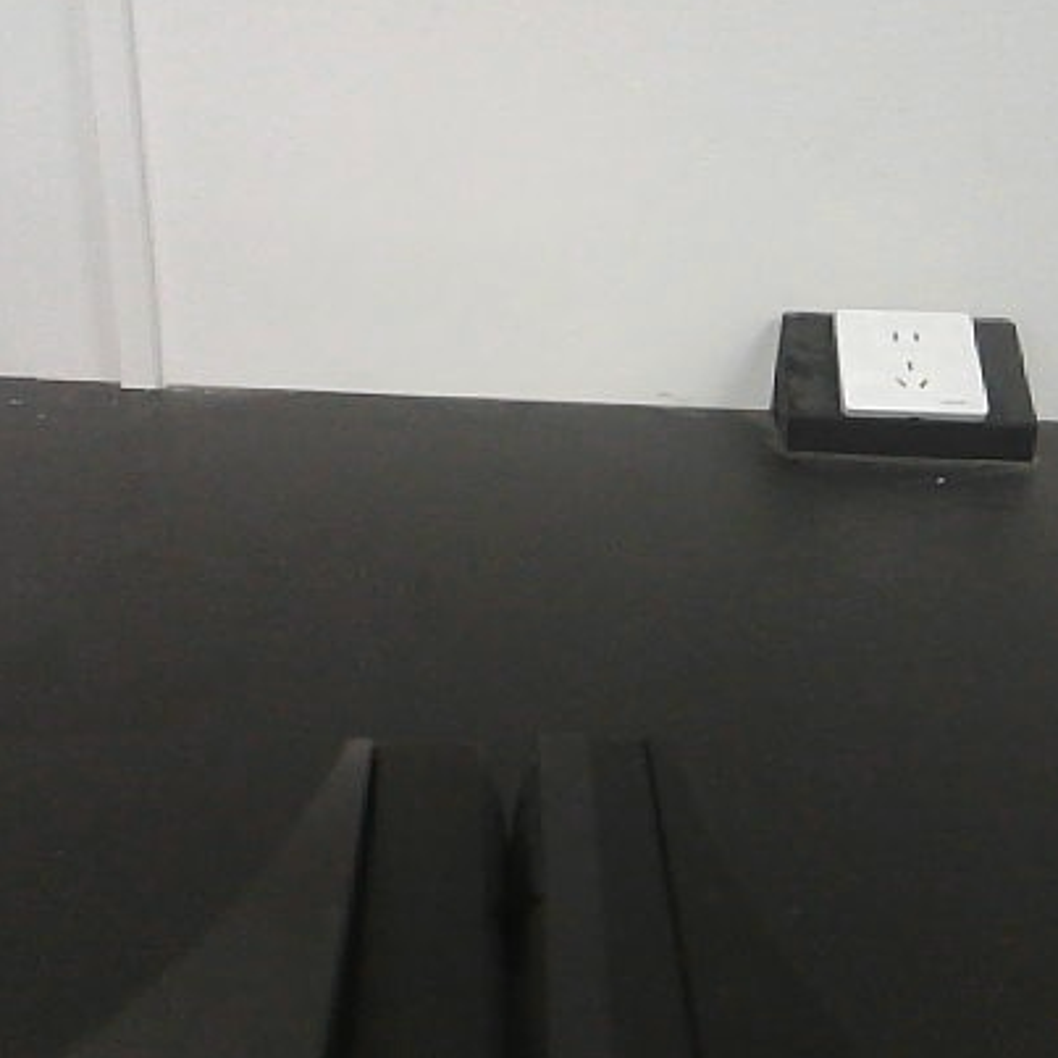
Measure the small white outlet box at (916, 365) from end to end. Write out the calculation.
Real size ~ 8.4 cm
Opposite edges: (839, 362), (981, 368)
Size in the image = sqrt((981 - 839)**2 + (368 - 362)**2) = 142 px
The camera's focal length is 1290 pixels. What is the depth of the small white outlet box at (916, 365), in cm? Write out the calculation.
Depth = focal length * real size / size in the image = 1290 * 8.4 / 142 = 76.3 cm
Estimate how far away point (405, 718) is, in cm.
48.0
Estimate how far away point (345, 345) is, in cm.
85.6
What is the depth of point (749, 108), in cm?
78.4
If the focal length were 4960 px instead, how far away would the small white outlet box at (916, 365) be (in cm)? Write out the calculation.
Depth = focal length * real size / size in the image = 4960 * 8.4 / 142 = 293.4 cm
